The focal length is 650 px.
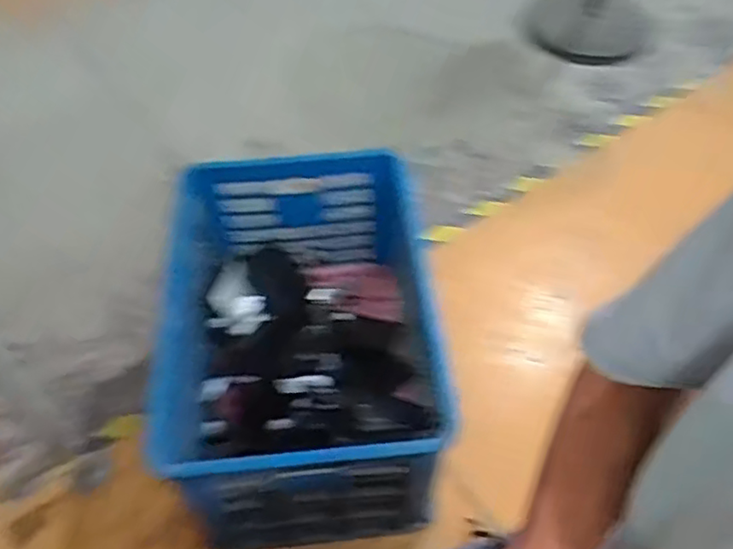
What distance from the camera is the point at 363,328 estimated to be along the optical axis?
1.242 m

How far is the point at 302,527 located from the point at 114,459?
1.359 feet

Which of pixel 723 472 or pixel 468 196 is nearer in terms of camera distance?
pixel 723 472

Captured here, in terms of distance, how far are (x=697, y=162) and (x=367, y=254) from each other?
89.2 centimetres

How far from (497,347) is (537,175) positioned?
1.754ft

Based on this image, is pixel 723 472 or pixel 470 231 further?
pixel 470 231

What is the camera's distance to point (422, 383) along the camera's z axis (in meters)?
1.164

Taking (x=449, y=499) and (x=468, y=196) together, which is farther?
(x=468, y=196)

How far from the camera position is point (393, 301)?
1.442m

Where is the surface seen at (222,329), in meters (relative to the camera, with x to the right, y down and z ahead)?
(-0.268, 0.102, 1.202)

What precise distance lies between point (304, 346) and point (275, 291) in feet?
0.582

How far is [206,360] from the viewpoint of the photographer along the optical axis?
3.834 feet

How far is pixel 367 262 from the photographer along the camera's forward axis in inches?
57.29

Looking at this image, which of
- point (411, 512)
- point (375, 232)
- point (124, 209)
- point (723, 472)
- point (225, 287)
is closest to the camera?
point (723, 472)

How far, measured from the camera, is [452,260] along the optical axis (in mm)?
1502

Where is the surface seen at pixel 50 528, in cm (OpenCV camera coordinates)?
(-57.8, 46.5, 118.3)

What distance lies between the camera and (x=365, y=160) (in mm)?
1275

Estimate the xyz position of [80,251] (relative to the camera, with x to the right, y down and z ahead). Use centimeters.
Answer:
(-71.5, -5.9, 161.5)

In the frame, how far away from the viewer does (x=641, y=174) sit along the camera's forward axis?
5.449ft

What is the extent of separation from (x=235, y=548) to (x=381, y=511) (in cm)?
26.8

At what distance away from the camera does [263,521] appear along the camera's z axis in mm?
1040

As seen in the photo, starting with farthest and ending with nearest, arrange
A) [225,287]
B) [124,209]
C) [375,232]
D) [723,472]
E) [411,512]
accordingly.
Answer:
[124,209]
[375,232]
[225,287]
[411,512]
[723,472]

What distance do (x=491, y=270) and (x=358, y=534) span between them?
0.667 meters
